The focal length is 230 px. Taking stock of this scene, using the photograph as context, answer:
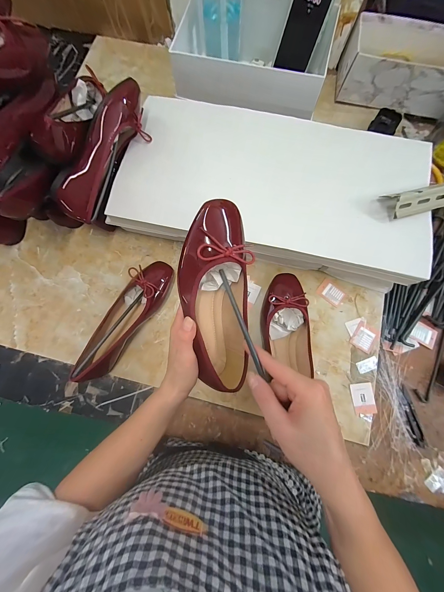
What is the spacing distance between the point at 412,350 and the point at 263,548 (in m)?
0.410

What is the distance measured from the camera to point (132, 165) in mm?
421

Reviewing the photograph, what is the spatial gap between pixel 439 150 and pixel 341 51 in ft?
1.036

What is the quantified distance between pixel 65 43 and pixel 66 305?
70.5 cm

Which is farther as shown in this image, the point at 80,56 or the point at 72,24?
the point at 72,24

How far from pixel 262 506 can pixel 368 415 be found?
263mm

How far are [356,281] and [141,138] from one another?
0.481 meters

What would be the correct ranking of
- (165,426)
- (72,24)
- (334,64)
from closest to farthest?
(165,426) < (334,64) < (72,24)

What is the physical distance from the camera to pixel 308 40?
48.8 cm

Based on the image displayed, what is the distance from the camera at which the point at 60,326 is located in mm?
448

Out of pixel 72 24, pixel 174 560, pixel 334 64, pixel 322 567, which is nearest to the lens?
pixel 174 560

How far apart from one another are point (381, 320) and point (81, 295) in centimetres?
58.0

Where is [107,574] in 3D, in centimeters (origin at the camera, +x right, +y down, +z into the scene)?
(-8.0, 19.4, 16.2)

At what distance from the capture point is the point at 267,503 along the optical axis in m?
0.247

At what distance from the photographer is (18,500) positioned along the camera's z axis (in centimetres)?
27.3

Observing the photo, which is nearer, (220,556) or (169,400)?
(220,556)

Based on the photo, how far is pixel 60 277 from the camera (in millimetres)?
468

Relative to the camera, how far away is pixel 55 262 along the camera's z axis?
18.59 inches

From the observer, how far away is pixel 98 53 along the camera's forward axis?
0.588 meters

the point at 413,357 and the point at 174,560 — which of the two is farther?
the point at 413,357

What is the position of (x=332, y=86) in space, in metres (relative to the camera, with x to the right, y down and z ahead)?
(0.267, -0.504, 0.562)

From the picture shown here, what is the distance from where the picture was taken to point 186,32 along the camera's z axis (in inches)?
18.19

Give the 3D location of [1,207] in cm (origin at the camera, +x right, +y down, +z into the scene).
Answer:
(-31.9, -12.8, 33.7)
